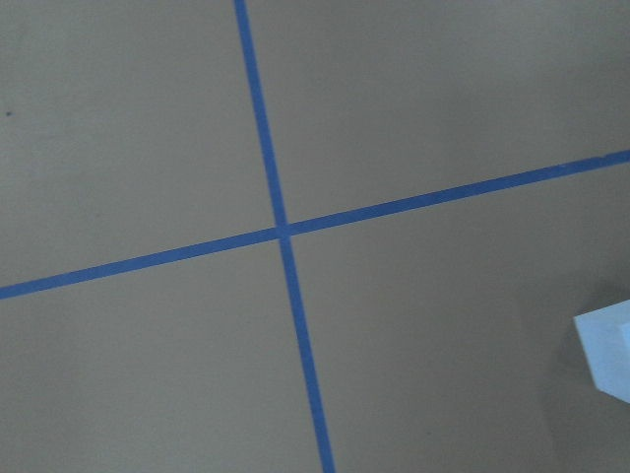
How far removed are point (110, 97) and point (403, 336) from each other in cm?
32.4

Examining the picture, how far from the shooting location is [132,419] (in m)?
0.381

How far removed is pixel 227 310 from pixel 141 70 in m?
0.222

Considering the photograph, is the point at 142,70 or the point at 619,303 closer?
the point at 619,303

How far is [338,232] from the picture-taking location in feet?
1.263

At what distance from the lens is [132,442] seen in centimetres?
38.0

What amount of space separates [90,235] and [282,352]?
0.192m

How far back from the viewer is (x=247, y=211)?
0.388 metres

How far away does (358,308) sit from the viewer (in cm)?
38.1

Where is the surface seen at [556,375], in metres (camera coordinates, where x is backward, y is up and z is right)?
(-0.374, -0.113, 0.198)

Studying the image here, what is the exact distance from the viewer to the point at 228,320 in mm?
383

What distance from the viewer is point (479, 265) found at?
0.380 metres

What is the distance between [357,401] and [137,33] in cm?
36.9

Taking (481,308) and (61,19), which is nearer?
(481,308)

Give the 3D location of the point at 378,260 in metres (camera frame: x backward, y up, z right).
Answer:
(-0.383, -0.019, 0.053)

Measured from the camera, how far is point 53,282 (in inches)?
15.33

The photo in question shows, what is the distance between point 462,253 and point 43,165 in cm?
36.6

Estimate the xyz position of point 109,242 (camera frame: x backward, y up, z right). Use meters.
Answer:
(-0.390, -0.004, -0.175)

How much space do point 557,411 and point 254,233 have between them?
289 millimetres

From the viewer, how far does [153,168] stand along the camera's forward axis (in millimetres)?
393
